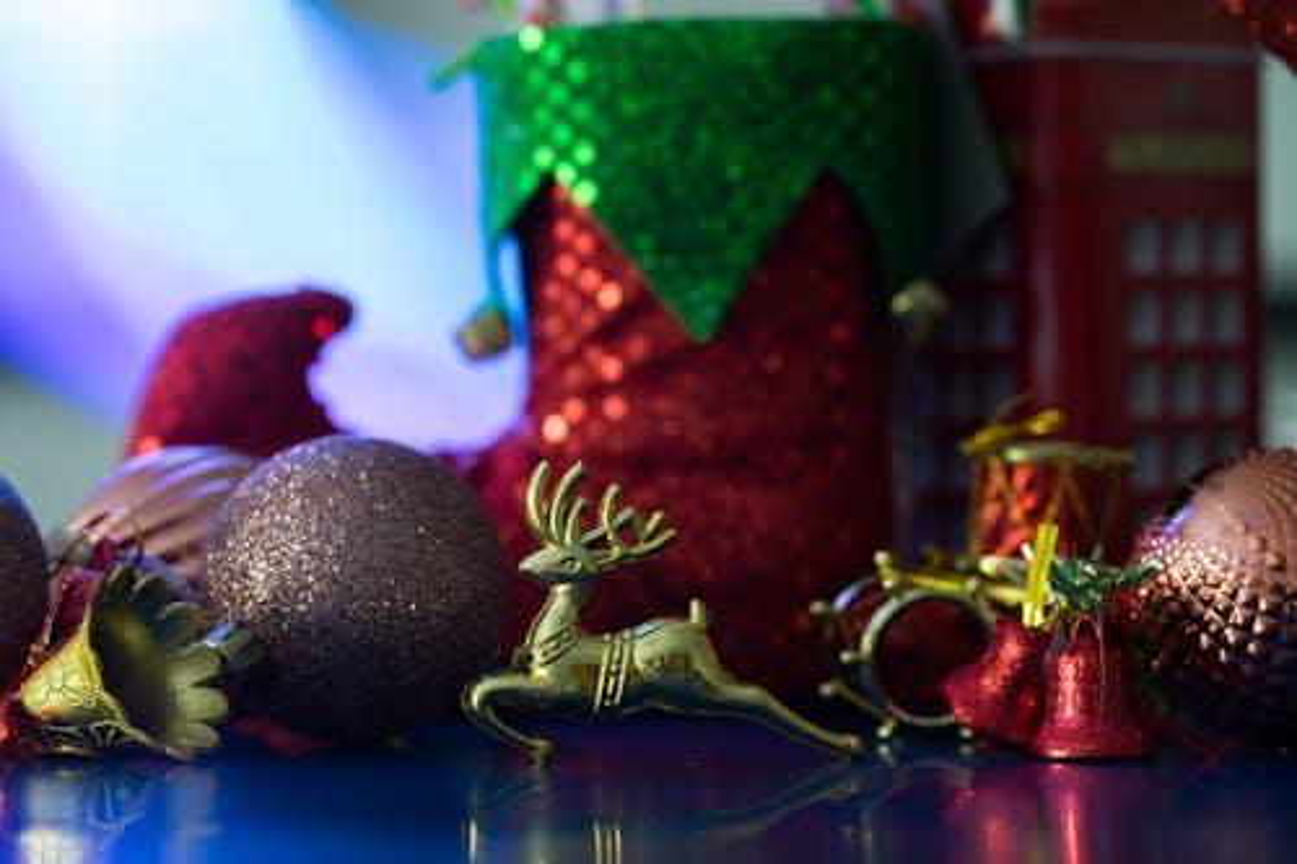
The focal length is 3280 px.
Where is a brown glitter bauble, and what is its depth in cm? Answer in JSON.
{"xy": [359, 585], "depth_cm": 60.9}
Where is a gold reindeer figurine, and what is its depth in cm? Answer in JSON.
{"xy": [613, 655], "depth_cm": 59.9}
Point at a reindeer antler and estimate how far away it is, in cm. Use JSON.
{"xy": [587, 540], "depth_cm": 60.3}
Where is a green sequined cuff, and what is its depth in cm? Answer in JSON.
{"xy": [706, 138], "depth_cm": 70.7}
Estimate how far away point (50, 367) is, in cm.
90.6
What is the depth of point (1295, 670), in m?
0.60
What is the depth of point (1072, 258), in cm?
74.5
